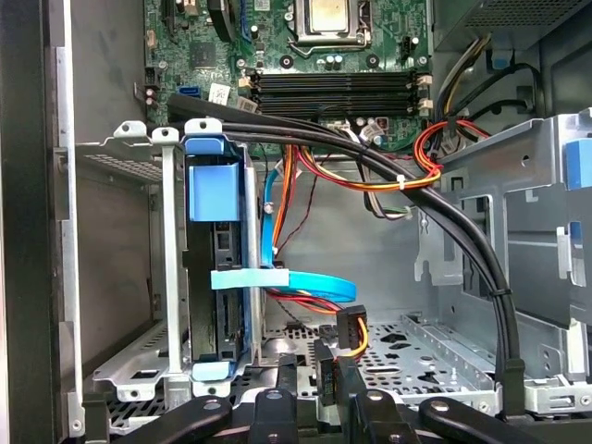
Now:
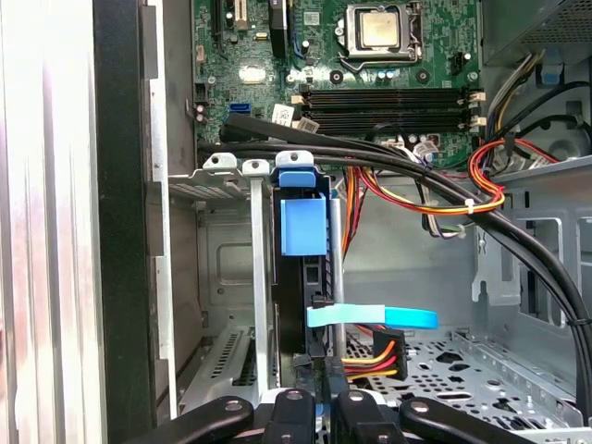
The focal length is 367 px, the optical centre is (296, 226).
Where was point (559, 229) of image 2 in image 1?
[490, 206]
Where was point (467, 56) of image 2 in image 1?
[415, 41]
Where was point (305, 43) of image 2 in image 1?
[254, 28]
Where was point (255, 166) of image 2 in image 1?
[165, 134]
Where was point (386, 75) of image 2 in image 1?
[335, 59]
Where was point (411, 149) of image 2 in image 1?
[357, 131]
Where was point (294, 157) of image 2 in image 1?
[203, 125]
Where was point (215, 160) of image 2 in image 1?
[126, 128]
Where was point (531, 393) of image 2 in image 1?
[456, 366]
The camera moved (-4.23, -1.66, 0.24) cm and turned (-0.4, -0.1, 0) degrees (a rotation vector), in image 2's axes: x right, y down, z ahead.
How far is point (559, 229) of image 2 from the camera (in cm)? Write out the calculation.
In image 1: (490, 206)
Lens distortion: small
Without the rotation = (490, 206) rotated by (0.4, 0.1, 0) degrees = (491, 203)
Parallax in x = 491 − 559 = -68 px
Pixels from centre = 491 − 296 = 195 px
Depth = (focal length × move right − pixels from centre × move ahead) / parallax = (367 × (-4.23) − 195 × 0.24) / (-68) = (-1552.41 − 46.8) / (-68) = -1599.21 / (-68) = 23.5 cm
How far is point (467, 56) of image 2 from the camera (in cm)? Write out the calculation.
In image 1: (415, 41)
Lens distortion: small
Without the rotation = (415, 41) rotated by (0.4, 0.1, 0) degrees = (416, 38)
Parallax in x = 416 − 467 = -51 px
Pixels from centre = 416 − 296 = 120 px
Depth = (focal length × move right − pixels from centre × move ahead) / parallax = (367 × (-4.23) − 120 × 0.24) / (-51) = (-1552.41 − 28.8) / (-51) = -1581.21 / (-51) = 31.0 cm
